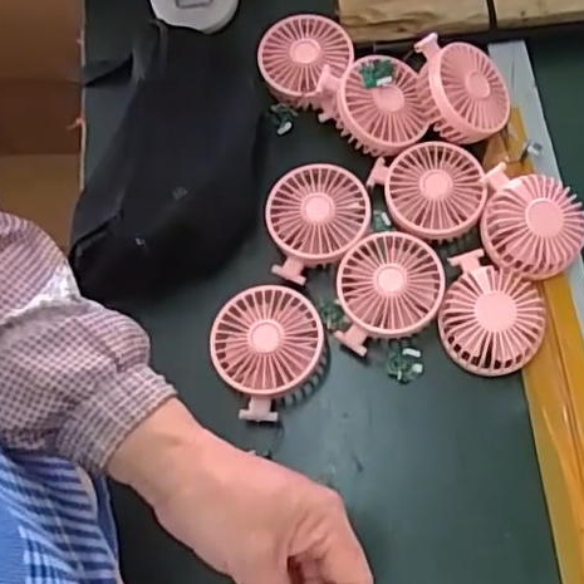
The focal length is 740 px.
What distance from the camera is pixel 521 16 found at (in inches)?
27.37

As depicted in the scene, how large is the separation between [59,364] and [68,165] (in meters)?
0.971

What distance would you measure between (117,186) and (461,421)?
338mm

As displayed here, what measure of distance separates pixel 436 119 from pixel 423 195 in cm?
7.6

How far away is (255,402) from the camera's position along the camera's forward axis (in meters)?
0.608

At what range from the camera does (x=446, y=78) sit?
0.637 metres

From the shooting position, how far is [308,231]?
64.7 cm

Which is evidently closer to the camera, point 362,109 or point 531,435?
point 531,435

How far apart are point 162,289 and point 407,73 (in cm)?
29.7

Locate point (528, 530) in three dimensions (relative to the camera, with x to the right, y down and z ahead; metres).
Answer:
(0.186, 0.188, 0.572)

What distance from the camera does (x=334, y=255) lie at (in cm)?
63.2

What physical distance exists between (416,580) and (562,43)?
0.533 meters

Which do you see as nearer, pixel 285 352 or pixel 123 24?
pixel 285 352

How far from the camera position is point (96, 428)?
1.245 ft

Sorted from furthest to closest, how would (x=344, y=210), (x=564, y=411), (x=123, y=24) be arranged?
(x=123, y=24)
(x=344, y=210)
(x=564, y=411)

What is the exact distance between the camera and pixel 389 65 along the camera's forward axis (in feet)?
2.125

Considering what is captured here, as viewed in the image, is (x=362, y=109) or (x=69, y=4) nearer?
(x=362, y=109)

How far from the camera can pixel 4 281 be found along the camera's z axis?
1.266ft

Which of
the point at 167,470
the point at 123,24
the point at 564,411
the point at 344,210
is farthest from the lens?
the point at 123,24

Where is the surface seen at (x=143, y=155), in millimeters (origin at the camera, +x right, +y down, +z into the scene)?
(-118, -113, 624)

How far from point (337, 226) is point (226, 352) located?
0.463ft

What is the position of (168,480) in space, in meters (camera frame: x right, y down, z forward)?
(-0.056, 0.088, 0.369)

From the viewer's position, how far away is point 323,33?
69.9cm
